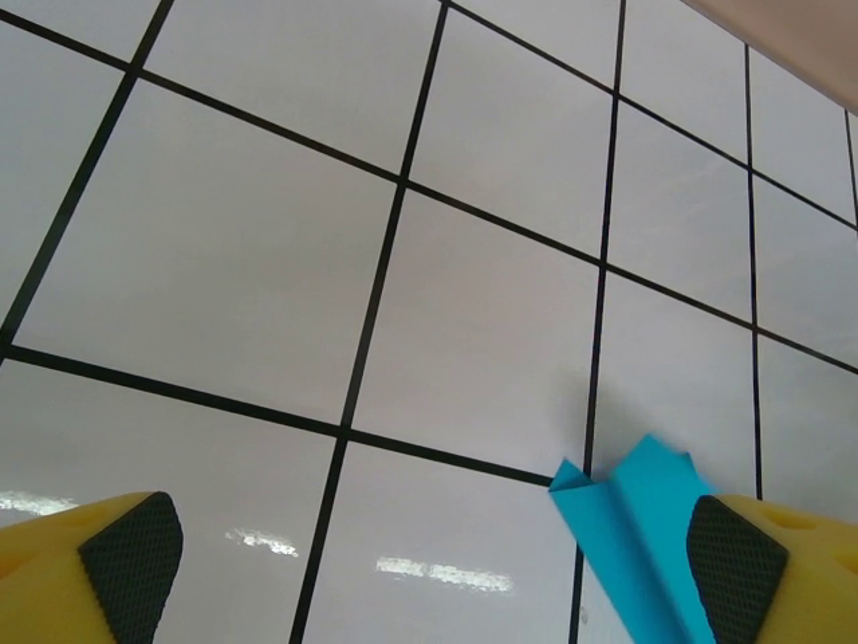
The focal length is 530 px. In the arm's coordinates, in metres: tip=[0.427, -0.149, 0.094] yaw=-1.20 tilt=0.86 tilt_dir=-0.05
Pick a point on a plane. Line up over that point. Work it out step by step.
Plane: pixel (628, 517)
Going straight down, the gripper lands at: (319, 505)
Offset right in the image ≈ 0.123 m
Offset up in the image ≈ -0.006 m
Image right, in the arm's axes = (cos(yaw), sin(yaw)) = (cos(-1.20), sin(-1.20)) = (0.362, -0.932)
Image up, in the arm's axes = (-sin(yaw), cos(yaw)) = (0.932, 0.362)
Move = offset right × image right + offset up × image up = 0.123 × (0.362, -0.932) + (-0.006) × (0.932, 0.362) = (0.039, -0.117) m
Target = tip + move = (0.427, -0.149) + (0.039, -0.117) = (0.466, -0.266) m
Distance to move = √(0.039² + (-0.117)²) = 0.123 m
Already lined up (within 0.02 m)? 0.123 ≥ 0.02, so no
